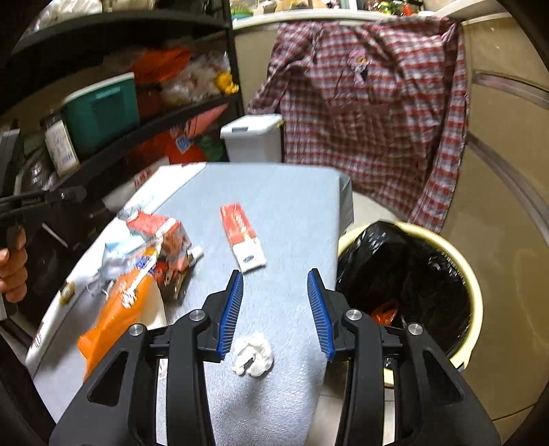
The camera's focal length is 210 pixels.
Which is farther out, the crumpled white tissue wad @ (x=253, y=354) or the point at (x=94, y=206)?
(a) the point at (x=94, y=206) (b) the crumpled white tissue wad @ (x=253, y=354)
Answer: a
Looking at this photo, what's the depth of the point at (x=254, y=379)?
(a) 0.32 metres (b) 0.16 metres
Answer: b
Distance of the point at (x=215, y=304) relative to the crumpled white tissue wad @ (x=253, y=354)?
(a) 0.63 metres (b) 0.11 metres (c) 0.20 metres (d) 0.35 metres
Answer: b
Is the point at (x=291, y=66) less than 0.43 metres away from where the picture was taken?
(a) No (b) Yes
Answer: a
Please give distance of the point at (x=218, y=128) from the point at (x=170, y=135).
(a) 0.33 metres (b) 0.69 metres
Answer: a
